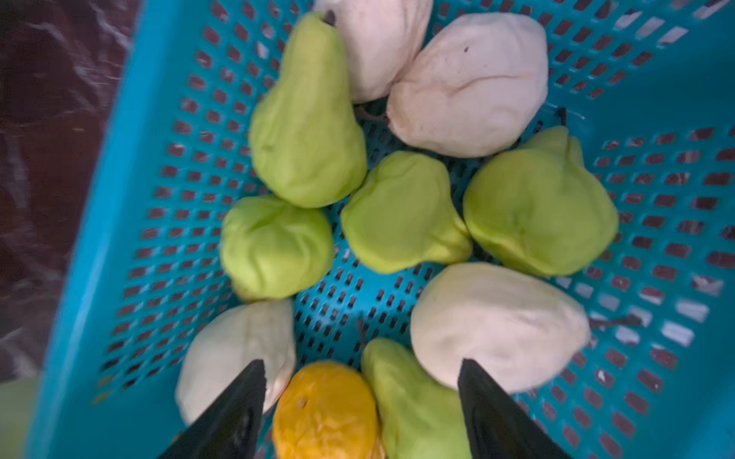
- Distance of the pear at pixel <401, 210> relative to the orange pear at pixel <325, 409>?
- Just about 12.7 cm.
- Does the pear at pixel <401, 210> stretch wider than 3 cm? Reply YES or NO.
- YES
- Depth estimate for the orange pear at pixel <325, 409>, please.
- Estimated at 16.4 cm.
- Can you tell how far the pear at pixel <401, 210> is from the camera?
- That's 14.3 cm.
